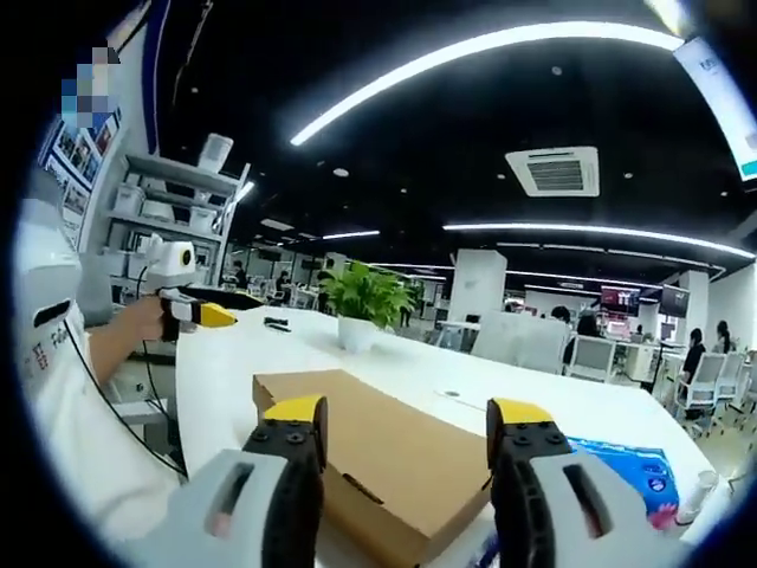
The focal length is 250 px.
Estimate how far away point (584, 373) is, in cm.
182.1
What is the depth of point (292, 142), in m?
2.377
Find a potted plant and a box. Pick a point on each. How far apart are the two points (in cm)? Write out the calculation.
Potted plant: pixel (367, 298), depth ≈ 89.7 cm
Box: pixel (406, 476), depth ≈ 15.0 cm
Gap in the image plane ≈ 16.0 cm
Depth gap = 89.7 − 15.0 = 74.7 cm
Total distance = √(gap in the image plane² + depth gap²) = √(16.0² + 74.7²) = 76.4 cm
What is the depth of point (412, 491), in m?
0.131
